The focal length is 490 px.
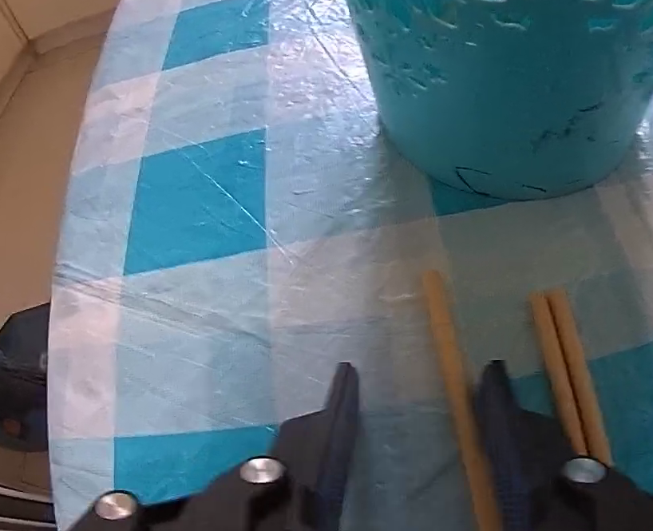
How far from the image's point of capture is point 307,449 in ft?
0.30

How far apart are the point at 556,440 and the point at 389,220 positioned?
0.09 metres

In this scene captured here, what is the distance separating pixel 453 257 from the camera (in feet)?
0.47

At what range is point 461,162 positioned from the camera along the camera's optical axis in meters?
0.14

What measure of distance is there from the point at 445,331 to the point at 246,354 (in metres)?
0.06

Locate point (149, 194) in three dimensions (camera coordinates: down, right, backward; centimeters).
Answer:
(-2.7, -7.0, -18.3)

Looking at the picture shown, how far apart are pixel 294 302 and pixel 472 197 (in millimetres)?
66

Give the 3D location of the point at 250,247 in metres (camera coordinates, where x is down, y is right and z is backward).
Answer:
(-0.006, -0.025, -0.161)

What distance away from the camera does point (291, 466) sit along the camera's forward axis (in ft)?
0.28

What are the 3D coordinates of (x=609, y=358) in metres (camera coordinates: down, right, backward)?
(0.026, 0.077, -0.118)

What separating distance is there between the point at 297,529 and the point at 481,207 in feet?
0.38

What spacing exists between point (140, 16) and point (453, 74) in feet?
0.75

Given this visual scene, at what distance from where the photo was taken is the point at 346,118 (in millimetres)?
180

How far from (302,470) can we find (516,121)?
97 millimetres

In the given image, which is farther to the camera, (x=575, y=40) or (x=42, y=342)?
(x=42, y=342)

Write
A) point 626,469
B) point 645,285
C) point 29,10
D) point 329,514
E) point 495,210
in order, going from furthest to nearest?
point 29,10, point 495,210, point 645,285, point 626,469, point 329,514

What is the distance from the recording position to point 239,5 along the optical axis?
9.27 inches

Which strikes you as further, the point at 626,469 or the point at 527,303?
the point at 527,303

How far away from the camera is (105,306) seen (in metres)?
0.16

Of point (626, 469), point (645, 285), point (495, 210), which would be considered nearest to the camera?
point (626, 469)

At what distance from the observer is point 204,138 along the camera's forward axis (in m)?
0.19

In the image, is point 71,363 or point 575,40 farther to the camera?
point 71,363

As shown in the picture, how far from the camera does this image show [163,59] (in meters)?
0.23
